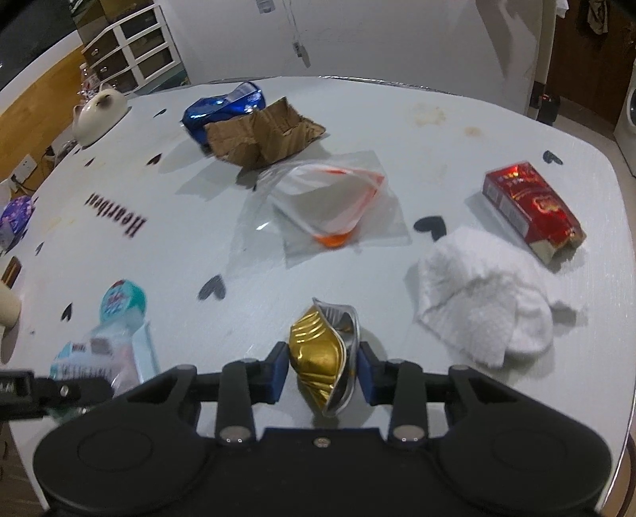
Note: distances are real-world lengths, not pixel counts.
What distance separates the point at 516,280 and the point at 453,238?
2.06 inches

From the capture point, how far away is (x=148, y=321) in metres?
0.222

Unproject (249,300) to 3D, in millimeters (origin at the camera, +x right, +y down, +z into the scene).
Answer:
(-57, 18, 216)

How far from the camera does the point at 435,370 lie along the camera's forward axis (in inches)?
6.55

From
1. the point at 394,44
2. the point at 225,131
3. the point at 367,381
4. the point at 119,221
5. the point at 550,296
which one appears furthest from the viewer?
the point at 394,44

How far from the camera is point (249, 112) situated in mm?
316

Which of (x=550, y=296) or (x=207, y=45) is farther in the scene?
(x=207, y=45)

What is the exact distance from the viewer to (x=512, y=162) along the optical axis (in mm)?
245

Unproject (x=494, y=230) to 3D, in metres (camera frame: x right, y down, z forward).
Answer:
(0.137, -0.037, 0.209)

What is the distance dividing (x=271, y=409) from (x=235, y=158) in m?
0.233

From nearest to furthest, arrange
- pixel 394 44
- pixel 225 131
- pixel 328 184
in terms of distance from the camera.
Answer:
pixel 328 184, pixel 225 131, pixel 394 44

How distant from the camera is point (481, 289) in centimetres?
15.6

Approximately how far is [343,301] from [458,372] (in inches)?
4.84

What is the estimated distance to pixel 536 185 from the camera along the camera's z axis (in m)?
0.193

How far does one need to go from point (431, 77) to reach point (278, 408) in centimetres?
73.0

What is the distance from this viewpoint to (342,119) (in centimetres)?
32.4

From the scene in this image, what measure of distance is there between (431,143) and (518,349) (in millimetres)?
228

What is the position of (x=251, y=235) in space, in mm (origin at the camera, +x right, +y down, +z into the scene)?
(-63, -35, 250)

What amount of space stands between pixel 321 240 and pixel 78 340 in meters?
0.275

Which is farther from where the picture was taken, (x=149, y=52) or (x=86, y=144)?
(x=149, y=52)

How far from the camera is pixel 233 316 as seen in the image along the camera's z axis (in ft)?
0.692

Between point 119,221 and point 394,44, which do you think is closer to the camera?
point 119,221

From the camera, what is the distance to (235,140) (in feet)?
0.927
